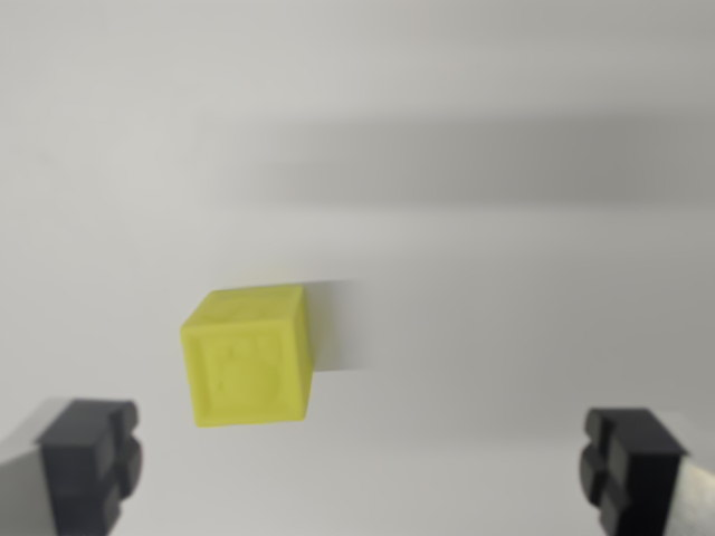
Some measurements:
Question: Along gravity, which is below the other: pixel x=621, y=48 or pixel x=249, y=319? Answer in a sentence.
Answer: It's pixel x=621, y=48.

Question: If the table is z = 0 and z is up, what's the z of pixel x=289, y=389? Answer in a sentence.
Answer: It's 49 mm up.

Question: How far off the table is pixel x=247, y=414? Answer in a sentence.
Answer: Its height is 49 mm.

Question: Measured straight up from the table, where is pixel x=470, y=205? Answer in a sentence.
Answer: It's 0 mm up.

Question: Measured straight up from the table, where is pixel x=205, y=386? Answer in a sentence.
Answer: Its height is 48 mm.

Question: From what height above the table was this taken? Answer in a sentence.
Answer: It's 302 mm up.

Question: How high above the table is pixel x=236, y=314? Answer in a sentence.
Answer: It's 34 mm up.

